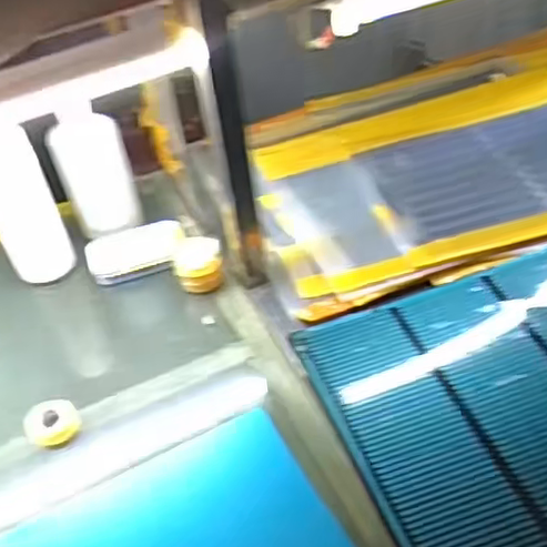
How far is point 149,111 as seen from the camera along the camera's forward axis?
919 mm

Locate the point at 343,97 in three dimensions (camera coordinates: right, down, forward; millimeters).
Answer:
(98, -245, 1039)

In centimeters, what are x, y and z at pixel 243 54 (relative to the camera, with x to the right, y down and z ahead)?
(-4.1, -28.6, 98.2)

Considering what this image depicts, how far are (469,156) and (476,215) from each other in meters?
0.125

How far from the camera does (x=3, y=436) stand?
0.687m

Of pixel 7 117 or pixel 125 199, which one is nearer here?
pixel 7 117

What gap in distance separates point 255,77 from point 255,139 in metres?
0.091

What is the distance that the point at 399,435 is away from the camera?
0.620m

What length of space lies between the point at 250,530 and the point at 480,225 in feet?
1.402

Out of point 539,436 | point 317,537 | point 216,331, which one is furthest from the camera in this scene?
point 216,331

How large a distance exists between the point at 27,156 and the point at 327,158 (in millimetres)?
376

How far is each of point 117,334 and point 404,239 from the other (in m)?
0.379

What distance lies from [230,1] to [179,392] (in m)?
0.354

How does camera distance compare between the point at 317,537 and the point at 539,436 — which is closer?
the point at 317,537

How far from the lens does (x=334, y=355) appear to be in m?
0.703

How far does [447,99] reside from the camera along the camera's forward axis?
988 mm

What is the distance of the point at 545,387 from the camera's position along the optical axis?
0.642 metres

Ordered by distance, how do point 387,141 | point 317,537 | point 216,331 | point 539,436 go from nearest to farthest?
1. point 317,537
2. point 539,436
3. point 216,331
4. point 387,141

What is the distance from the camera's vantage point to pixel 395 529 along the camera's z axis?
21.83 inches

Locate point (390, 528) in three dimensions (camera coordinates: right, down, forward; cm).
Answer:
(9.7, 21.1, 55.6)

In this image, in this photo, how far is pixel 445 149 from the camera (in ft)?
3.007

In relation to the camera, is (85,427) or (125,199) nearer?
(85,427)

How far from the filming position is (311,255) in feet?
2.639
